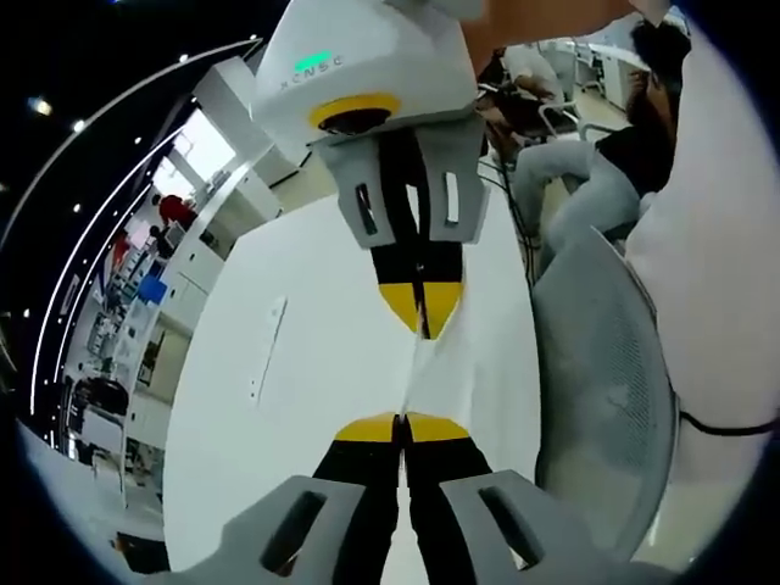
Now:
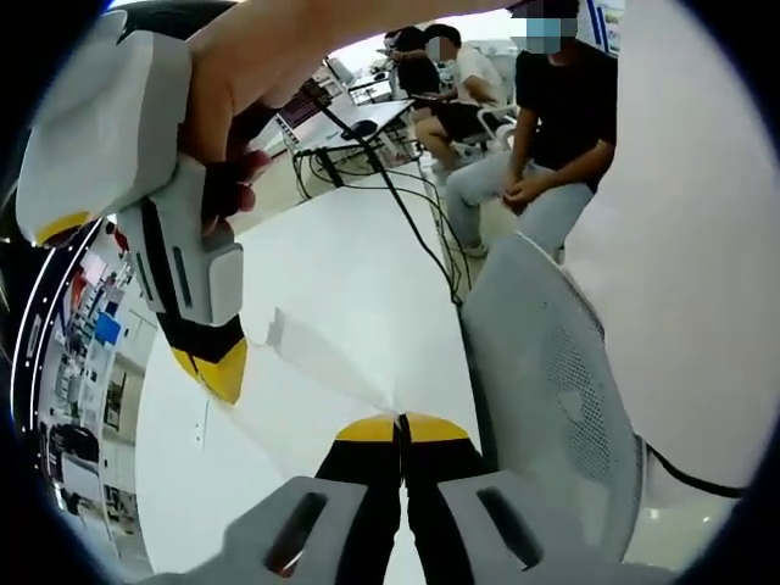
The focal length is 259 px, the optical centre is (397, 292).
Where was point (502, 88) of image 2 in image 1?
[558, 84]
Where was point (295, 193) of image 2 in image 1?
hidden
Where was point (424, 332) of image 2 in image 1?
[498, 307]
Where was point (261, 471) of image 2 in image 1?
[321, 428]
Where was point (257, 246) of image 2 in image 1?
[328, 216]
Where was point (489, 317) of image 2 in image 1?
[558, 299]
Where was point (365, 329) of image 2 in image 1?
hidden
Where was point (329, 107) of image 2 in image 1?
hidden
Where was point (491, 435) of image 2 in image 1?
[547, 406]
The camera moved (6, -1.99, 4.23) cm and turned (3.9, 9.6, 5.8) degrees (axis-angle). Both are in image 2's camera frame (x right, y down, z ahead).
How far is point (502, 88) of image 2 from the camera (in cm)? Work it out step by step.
Same point in image 1: (558, 84)
Lens distortion: too large to triangulate
Depth ~ 110.7 cm
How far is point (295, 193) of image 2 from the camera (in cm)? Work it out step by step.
Same point in image 1: hidden, so can't triangulate
Depth ~ 261.6 cm
